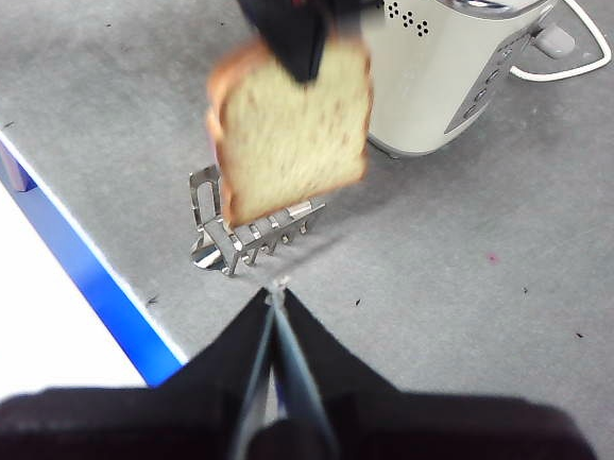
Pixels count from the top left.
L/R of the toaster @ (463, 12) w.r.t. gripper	Right.
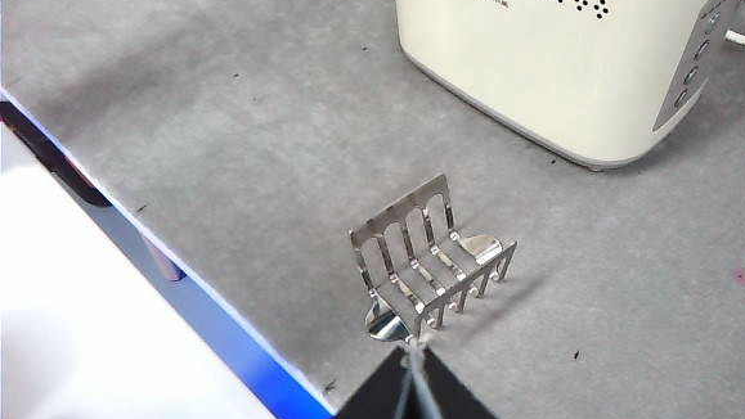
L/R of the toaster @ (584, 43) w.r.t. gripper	Right.
